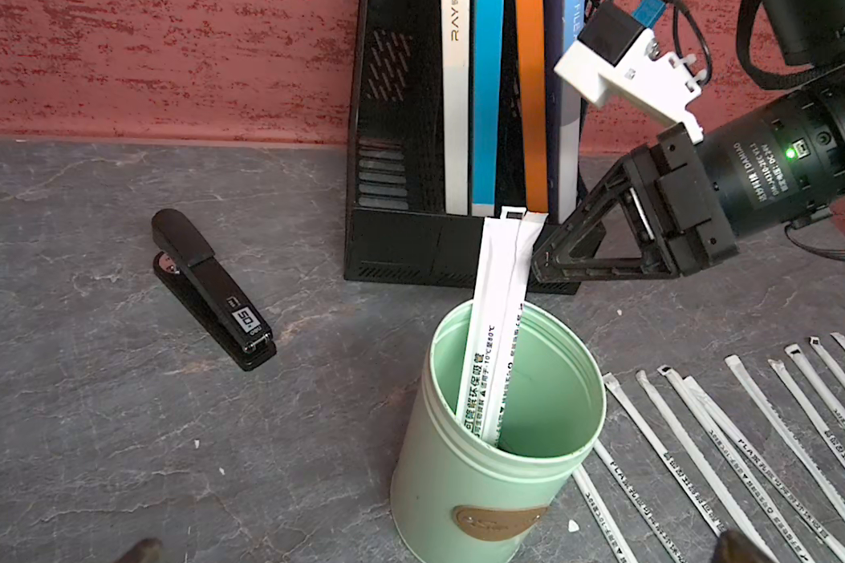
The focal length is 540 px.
The lateral shift required before the jaws line up with the black stapler is twenty centimetres left.
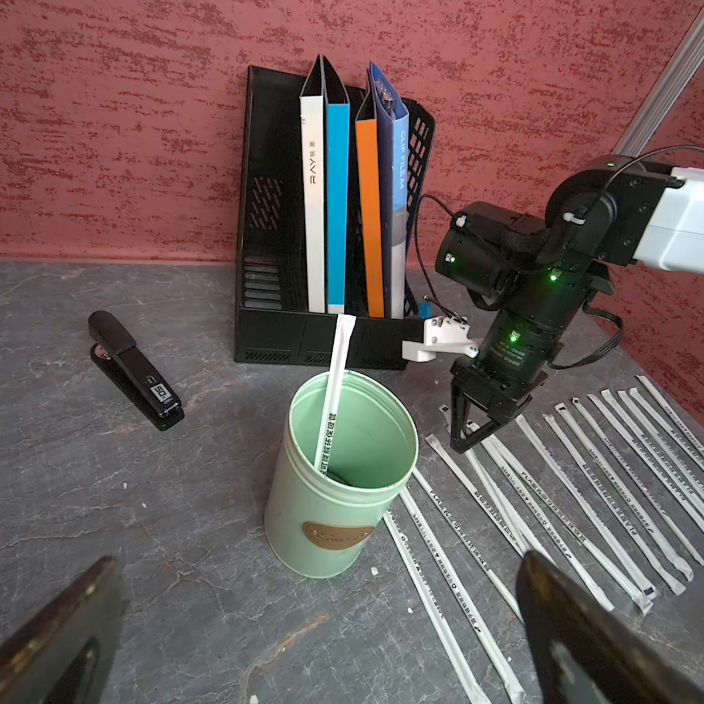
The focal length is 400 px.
The lateral shift required before the jaws line up with the black stapler is twenty-three centimetres left.
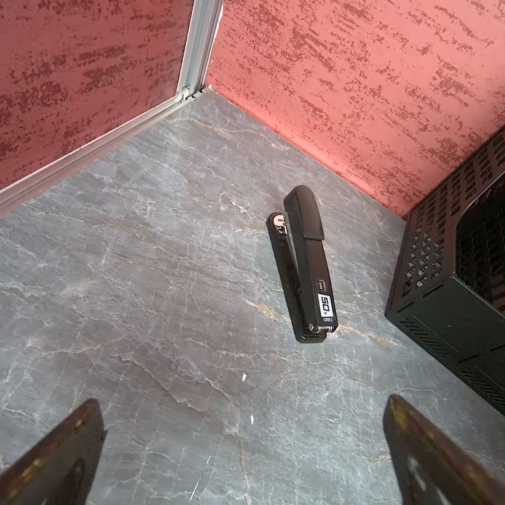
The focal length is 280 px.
The lateral shift required before the jaws line up with the black stapler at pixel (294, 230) is five centimetres right.
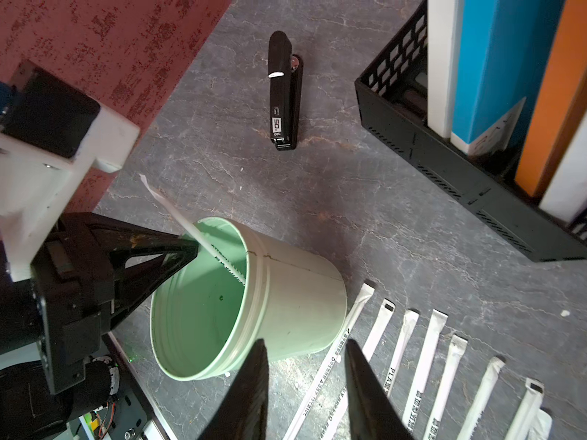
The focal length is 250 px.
The lateral shift required before the jaws line up with the black stapler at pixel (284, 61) is four centimetres left.
